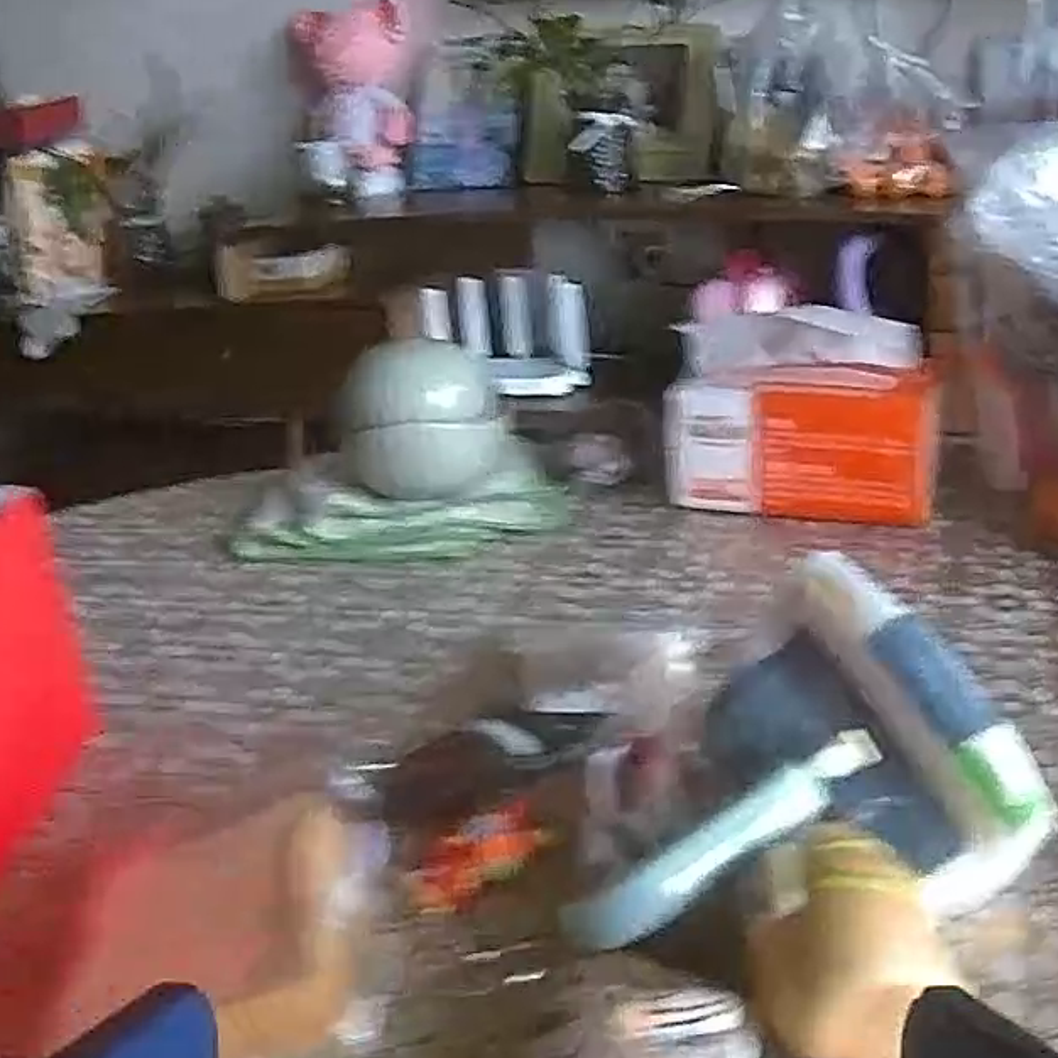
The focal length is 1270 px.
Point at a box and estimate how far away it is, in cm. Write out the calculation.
Pixel: (778, 440)
Edges: (664, 441), (938, 446)
Span in the image = sqrt((938 - 664)^2 + (446 - 441)^2) = 274 px
True span ≈ 13.5 cm
Depth = focal length * true span / span in the image = 1270 * 13.5 / 274 = 62.6 cm
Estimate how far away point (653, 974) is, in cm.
31.5
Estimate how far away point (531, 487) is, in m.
0.66
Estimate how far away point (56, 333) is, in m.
2.12
